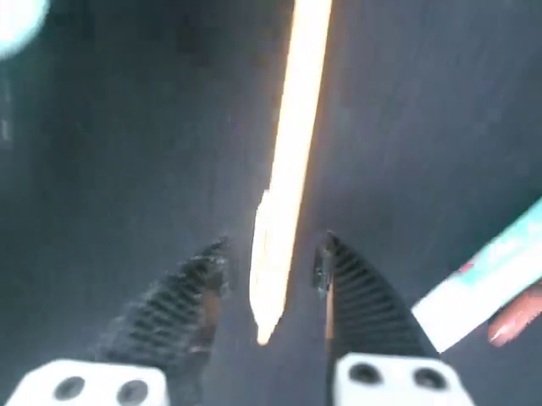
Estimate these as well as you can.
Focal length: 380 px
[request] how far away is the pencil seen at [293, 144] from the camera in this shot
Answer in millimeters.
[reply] 135
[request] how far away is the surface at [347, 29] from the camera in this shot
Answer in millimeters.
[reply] 125
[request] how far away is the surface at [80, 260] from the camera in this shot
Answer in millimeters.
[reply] 158
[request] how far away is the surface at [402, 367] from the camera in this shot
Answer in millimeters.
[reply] 77
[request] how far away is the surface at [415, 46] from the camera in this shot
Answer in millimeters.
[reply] 127
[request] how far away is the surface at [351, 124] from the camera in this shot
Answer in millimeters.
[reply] 137
